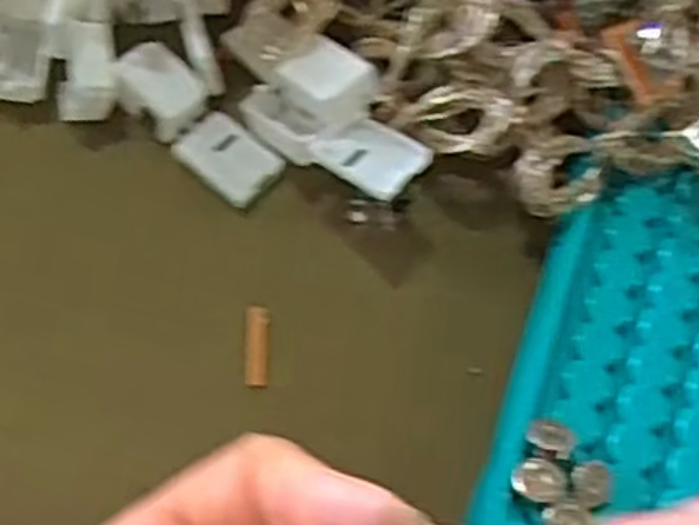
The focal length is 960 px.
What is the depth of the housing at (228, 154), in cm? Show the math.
Edge pixels: (191, 127), (265, 189)
Real size ≈ 2.8 cm
Size in pixels = √((265 − 191)² + (189 − 127)²) = 97 px
Distance from the camera = focal length × real size / size in pixels = 960 × 2.8 / 97 = 27.7 cm
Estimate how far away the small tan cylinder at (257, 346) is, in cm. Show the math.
Edge pixels: (257, 306), (254, 387)
Real size ≈ 2.2 cm
Size in pixels = √((257 − 254)² + (387 − 306)²) = 81 px
Distance from the camera = focal length × real size / size in pixels = 960 × 2.2 / 81 = 26.1 cm
